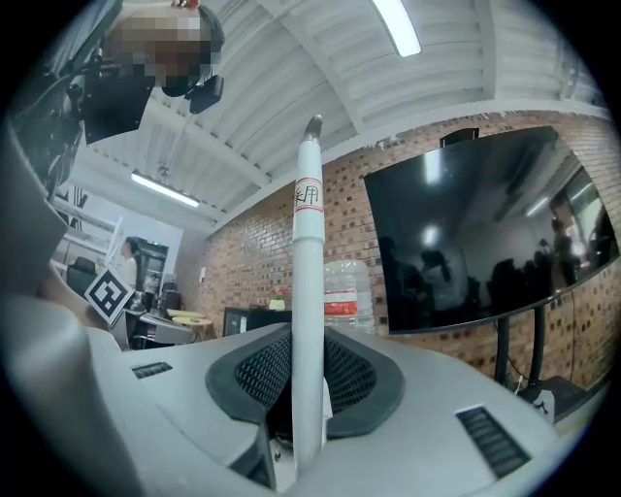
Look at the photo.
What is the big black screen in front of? A brick wall
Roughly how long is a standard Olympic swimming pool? 50 metres
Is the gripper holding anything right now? Yes, it seems to be holding a slim white pen-like object between its dark textured fingers.
What is the depth value of the spot at pixel 215,328? Roughly is fine. Tell me briefly. Close to 1.9m.
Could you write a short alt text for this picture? Fisheye view of a gripper with a white pen-like object upright between its dark jaws, in a room with a brick wall and a large screen.
I'm checking: the spot at pixel 273,303 further than 0.5m from the camera? Yes
